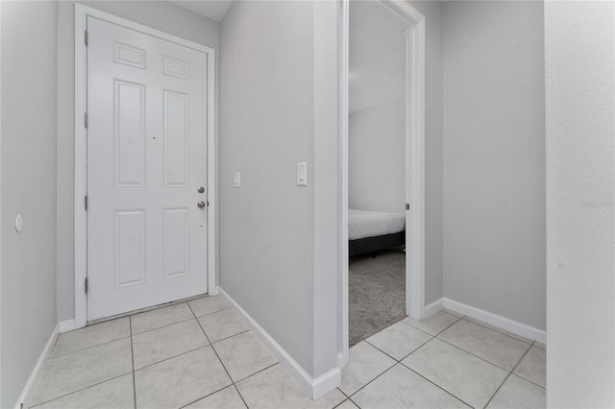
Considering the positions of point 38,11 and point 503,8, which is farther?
point 503,8

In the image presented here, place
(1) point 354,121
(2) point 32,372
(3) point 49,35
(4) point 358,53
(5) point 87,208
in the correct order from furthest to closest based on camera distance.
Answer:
(1) point 354,121
(4) point 358,53
(5) point 87,208
(3) point 49,35
(2) point 32,372

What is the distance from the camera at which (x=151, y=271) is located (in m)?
2.14

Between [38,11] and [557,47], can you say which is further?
[38,11]

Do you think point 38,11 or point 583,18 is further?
point 38,11

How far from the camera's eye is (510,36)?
5.79ft

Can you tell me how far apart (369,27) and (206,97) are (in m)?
1.70

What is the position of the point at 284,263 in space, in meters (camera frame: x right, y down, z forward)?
(-0.13, 0.34, 1.46)

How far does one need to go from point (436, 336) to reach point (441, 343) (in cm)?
8

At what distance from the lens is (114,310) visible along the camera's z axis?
6.54ft

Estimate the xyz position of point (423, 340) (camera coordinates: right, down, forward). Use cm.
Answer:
(77, 90, 170)

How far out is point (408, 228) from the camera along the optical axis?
201cm

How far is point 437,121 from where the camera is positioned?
6.84ft

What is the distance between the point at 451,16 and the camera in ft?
6.77

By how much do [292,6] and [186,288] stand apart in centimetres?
227

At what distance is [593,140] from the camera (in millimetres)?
532

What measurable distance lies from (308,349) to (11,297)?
128 centimetres

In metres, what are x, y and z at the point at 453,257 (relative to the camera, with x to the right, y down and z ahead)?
(1.19, 0.44, 2.10)

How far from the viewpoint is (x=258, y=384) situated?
1303mm

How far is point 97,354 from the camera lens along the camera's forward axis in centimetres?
154

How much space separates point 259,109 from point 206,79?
1.05 metres

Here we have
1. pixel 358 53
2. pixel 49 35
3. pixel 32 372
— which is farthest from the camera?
pixel 358 53

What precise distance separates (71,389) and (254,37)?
227 cm
